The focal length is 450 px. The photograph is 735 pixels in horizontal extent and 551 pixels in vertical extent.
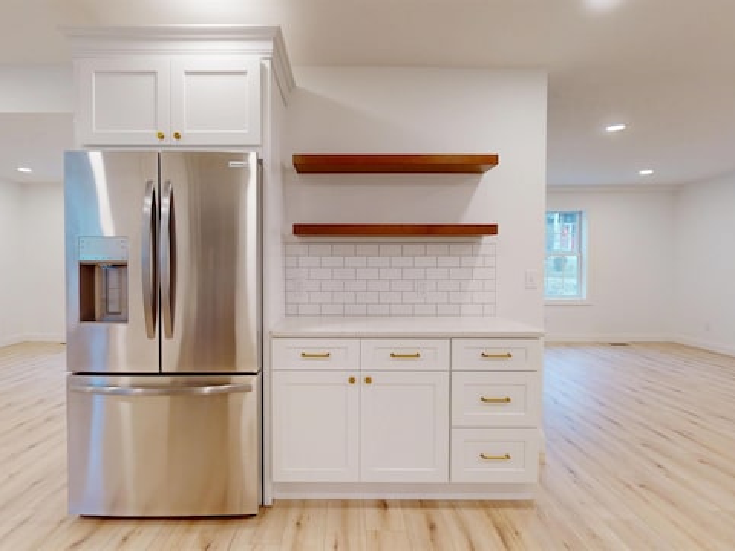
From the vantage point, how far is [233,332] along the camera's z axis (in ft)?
6.75

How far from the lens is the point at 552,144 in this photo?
470 centimetres

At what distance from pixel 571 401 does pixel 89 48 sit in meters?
4.34

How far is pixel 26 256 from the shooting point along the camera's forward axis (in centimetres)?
649

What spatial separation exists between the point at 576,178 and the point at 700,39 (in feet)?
13.4

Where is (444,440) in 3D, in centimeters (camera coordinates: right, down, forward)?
(38, 82, 226)

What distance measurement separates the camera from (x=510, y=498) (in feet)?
7.75

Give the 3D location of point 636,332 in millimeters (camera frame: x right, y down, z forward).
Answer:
(4163, 894, 7260)

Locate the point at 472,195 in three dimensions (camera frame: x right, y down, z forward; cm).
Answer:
(66, -51, 289)

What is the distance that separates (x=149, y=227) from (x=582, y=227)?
683 centimetres

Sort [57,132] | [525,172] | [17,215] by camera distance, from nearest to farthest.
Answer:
[525,172]
[57,132]
[17,215]

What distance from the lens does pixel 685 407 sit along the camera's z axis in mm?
3955

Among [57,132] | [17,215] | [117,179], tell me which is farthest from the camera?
[17,215]

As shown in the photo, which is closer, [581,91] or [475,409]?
[475,409]

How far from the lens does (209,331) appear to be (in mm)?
2047

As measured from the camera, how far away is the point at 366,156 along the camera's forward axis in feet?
8.40

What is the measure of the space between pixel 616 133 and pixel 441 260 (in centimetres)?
271

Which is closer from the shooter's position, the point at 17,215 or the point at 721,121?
the point at 721,121

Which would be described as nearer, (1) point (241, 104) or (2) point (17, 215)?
(1) point (241, 104)

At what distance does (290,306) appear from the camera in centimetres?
280

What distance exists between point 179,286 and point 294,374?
2.26ft

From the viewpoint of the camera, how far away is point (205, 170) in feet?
6.64

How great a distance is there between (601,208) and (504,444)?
5962mm
